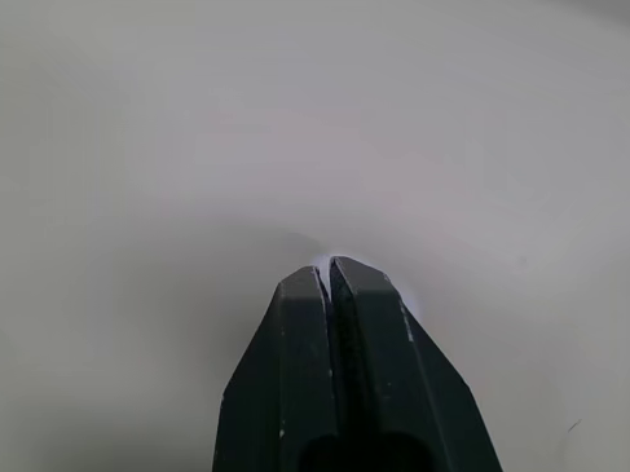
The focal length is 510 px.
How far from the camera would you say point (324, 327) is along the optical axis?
69mm

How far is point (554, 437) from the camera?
0.383 ft

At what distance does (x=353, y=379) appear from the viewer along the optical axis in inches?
2.63

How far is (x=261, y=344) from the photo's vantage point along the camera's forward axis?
68mm

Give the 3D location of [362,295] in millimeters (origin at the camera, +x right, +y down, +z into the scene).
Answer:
(7, 9, 74)

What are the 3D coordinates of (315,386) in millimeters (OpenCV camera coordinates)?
(0, 18, 61)

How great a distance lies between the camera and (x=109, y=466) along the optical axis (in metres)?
0.077

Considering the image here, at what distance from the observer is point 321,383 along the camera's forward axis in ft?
0.200

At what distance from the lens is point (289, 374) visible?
62 millimetres

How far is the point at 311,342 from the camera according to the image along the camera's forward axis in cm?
6.6

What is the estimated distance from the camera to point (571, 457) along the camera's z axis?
11.5 cm
